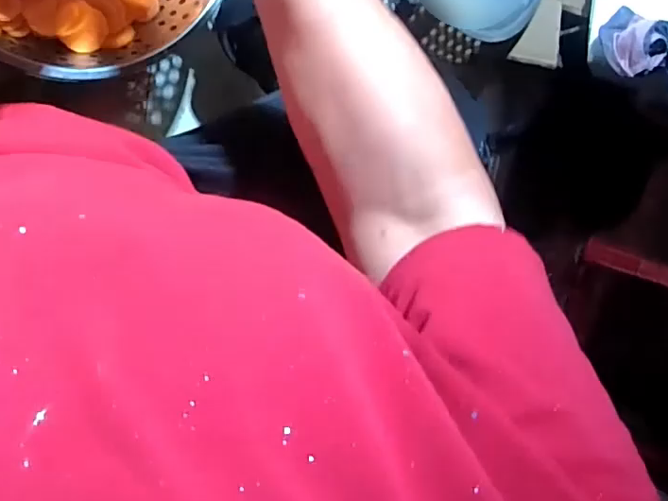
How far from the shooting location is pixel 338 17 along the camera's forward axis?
0.973 ft

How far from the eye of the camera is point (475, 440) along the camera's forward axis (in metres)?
0.19

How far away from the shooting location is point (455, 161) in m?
0.31

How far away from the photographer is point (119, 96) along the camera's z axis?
2.381 ft

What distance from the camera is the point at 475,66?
0.94 m

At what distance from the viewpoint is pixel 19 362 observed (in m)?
0.15

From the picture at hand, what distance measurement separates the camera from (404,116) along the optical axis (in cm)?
30.4

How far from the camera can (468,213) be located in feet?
0.99
